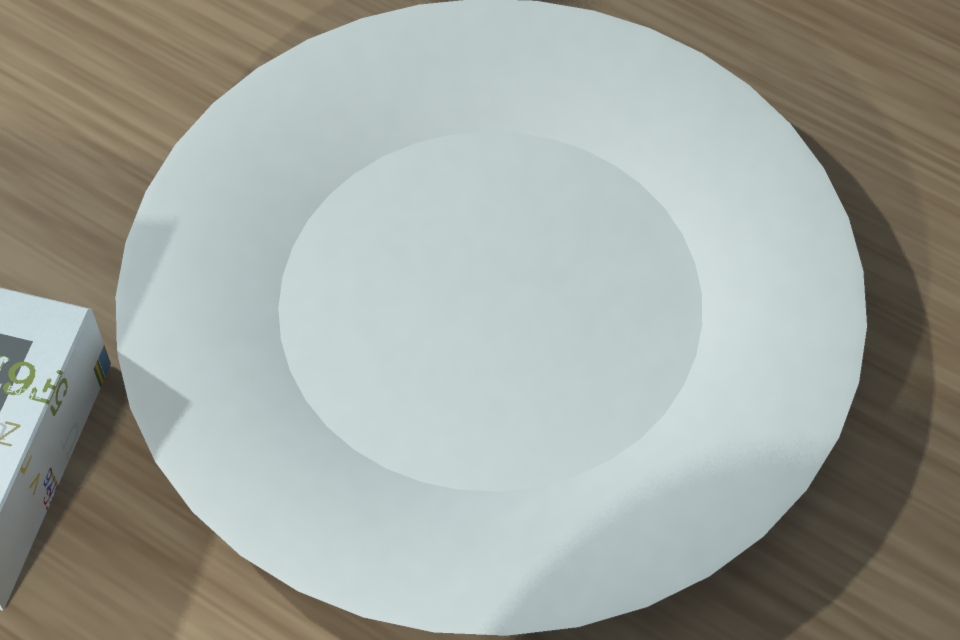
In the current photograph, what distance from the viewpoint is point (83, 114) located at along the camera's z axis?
0.645 m

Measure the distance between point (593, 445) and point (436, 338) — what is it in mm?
62

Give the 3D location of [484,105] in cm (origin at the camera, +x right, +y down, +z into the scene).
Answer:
(0.2, -7.4, 63.6)

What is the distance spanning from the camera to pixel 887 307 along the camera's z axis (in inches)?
23.64

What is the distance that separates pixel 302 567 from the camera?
1.770 ft

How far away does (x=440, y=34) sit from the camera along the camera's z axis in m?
0.645

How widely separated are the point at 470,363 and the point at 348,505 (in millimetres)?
64

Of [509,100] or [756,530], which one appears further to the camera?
[509,100]

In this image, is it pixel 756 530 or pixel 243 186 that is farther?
pixel 243 186

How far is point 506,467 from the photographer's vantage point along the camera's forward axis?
56.7cm

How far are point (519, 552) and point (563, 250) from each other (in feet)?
0.369

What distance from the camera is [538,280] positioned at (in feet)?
1.976

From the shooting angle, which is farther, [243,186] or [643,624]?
[243,186]

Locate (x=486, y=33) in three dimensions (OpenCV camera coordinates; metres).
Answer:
(0.002, -0.100, 0.646)

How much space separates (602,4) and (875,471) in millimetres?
204

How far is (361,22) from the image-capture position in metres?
0.647

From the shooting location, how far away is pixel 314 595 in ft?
1.753
